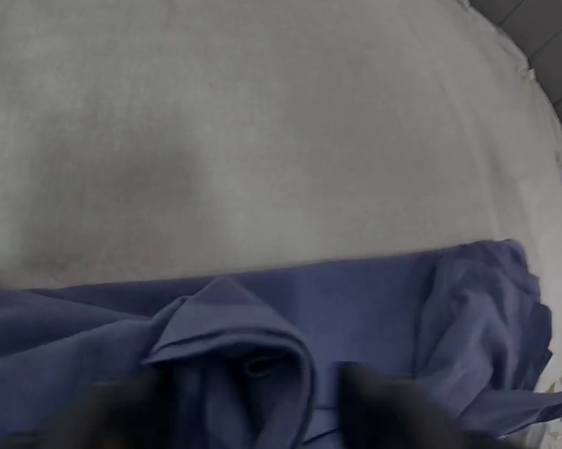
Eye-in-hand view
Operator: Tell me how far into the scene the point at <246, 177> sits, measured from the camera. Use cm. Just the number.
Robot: 18.3
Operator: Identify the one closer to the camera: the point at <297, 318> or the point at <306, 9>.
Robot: point at <297, 318>
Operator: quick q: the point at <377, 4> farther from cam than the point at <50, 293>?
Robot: yes
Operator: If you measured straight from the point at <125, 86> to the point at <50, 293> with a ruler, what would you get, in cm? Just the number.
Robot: 13.8
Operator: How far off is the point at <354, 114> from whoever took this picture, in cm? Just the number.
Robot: 24.2
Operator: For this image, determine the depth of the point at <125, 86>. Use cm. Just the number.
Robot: 17.1
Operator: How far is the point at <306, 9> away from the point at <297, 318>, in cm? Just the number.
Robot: 31.8
